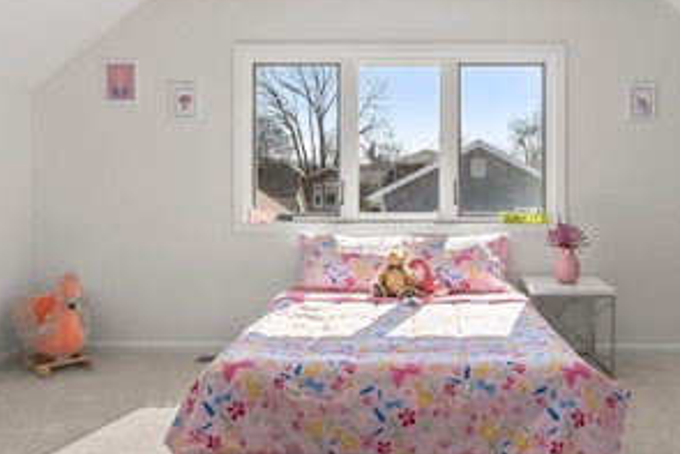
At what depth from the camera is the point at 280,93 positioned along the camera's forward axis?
4908mm

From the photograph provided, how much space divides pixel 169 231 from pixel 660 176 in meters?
3.25

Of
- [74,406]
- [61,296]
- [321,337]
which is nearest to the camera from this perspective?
[321,337]

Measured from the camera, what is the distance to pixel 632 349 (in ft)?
15.2

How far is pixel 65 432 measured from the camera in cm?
349

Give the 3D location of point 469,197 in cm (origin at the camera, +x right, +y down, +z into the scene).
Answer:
(89, -21, 483)

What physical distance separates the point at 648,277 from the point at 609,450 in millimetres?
2354

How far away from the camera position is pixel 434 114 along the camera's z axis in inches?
189

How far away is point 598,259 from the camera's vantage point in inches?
180

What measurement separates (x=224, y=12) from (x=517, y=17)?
1.94 meters

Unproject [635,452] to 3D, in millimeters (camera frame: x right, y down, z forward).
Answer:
(1271, 962, 3034)

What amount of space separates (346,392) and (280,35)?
283cm

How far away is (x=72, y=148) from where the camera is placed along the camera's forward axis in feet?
16.0

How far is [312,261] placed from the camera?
4.36 m

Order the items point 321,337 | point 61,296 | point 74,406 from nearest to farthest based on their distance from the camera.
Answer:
point 321,337, point 74,406, point 61,296

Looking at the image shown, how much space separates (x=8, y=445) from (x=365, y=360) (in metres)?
1.72

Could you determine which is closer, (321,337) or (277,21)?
(321,337)

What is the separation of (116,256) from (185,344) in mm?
739

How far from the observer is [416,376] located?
8.59 ft

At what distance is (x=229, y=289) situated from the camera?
4838 mm

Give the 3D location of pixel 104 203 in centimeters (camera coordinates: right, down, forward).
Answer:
(-154, -17, 487)

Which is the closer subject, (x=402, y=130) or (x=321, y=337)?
(x=321, y=337)
